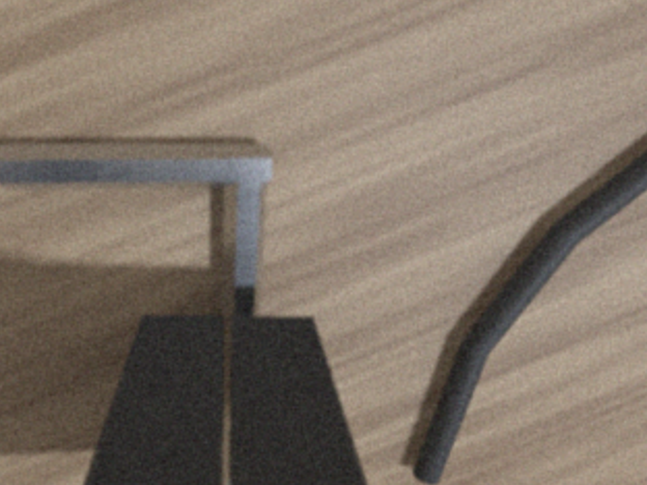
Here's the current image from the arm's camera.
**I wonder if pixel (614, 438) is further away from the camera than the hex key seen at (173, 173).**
yes

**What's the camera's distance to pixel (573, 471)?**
10.8 centimetres

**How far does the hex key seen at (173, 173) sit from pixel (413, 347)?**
4.1 centimetres

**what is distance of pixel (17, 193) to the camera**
7.1 centimetres

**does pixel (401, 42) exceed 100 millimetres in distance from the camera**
no

